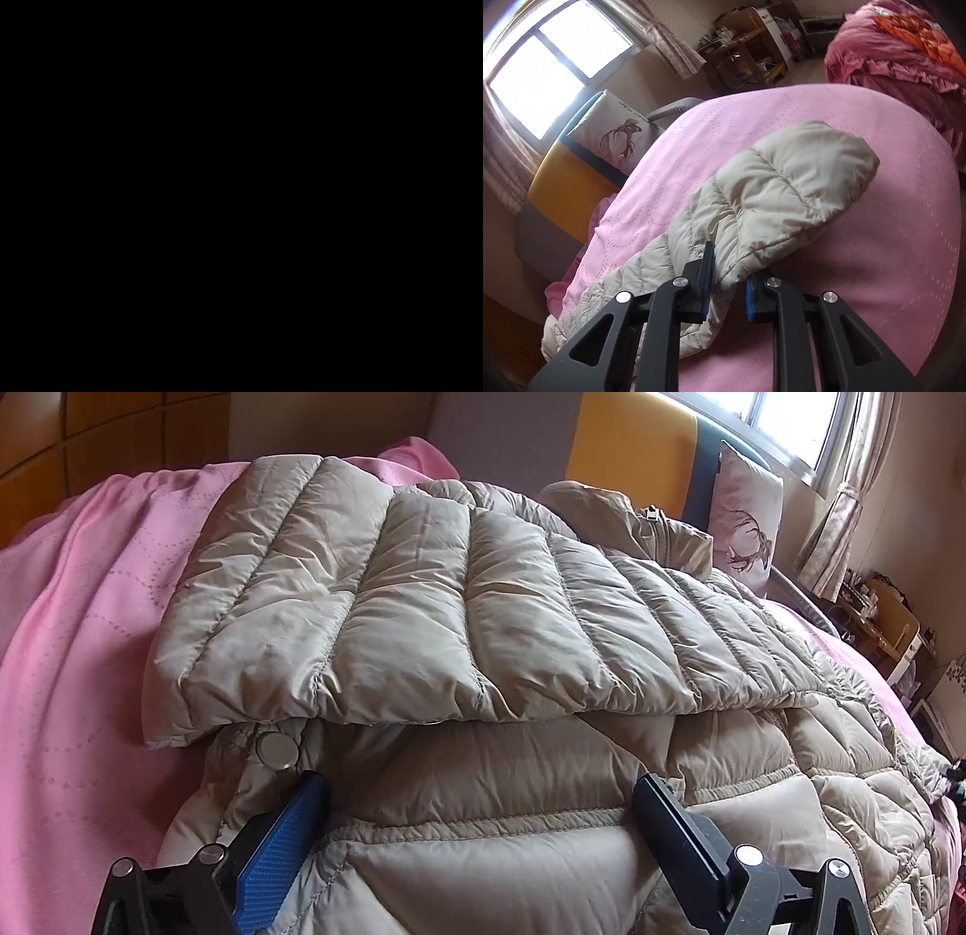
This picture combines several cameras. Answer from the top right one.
| the spot at x=788, y=206 or the cluttered desk at x=745, y=58 in front | The spot at x=788, y=206 |
| depth at the spot at x=779, y=275 | 14.6 centimeters |
| the spot at x=772, y=309 camera range | 6.4 centimeters |
| range offset the spot at x=786, y=59 behind the spot at x=744, y=358 | 125.4 centimeters |
| depth to the spot at x=872, y=191 | 13.5 centimeters |
